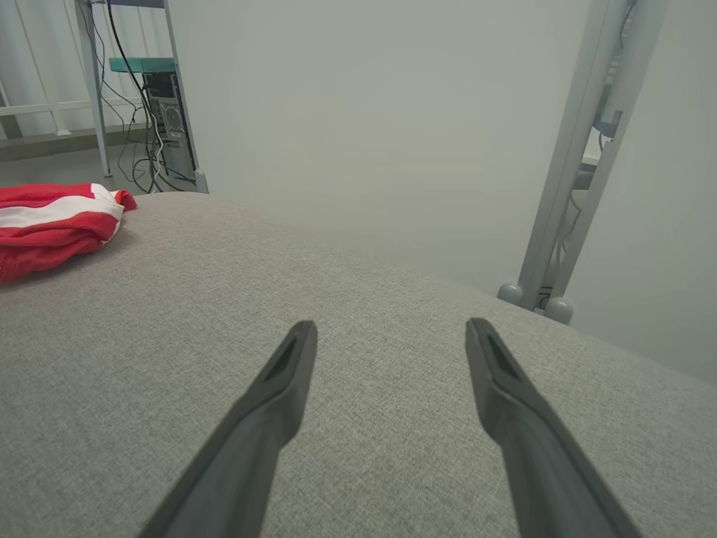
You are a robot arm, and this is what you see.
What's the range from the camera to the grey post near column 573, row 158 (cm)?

Its depth is about 46.7 cm.

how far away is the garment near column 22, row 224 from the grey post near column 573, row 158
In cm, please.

Approximately 58.3 cm.

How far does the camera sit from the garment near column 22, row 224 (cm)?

I'd say 31.3 cm.

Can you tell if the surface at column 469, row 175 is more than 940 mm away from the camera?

No

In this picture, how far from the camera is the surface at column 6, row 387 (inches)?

Depth: 7.9 in.

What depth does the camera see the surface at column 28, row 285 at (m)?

Looks like 0.295 m.

